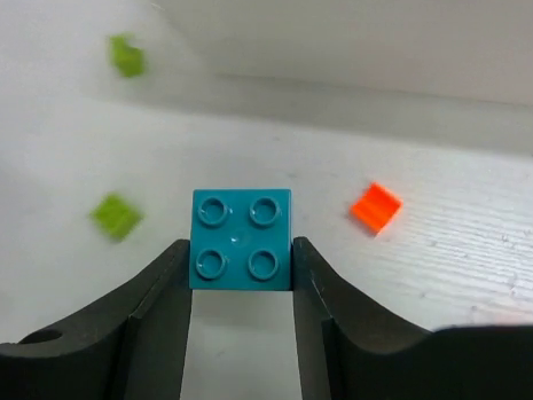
Input: For the teal-blue brick @ x=240, y=226 to have a smaller x coordinate than the lime green brick @ x=115, y=216, which way must the x-axis increase across the image: left or right?
Output: left
Input: Tapping the small orange lego @ x=377, y=206 on its right side as the camera sees it: will that move the small orange lego @ x=377, y=206 away from the teal-blue brick @ x=240, y=226?
Output: no
Input: Starting at the small orange lego @ x=377, y=206 and applying the offset to the lime green brick @ x=115, y=216 twice, on which side of the lime green brick @ x=115, y=216 do you land, left or right?
Output: left
Input: Does reaching the teal-blue brick @ x=240, y=226 with the camera take a longer move than reaching the lime green brick @ x=115, y=216?
Output: no
Input: Answer false or true: the teal-blue brick @ x=240, y=226 would be the shorter one if set beside the small orange lego @ x=377, y=206.
Output: false
Input: Suppose the small orange lego @ x=377, y=206 and the teal-blue brick @ x=240, y=226 traded containers that were each made to measure. Which would end up not fitting, the small orange lego @ x=377, y=206 or the teal-blue brick @ x=240, y=226?
Output: the teal-blue brick
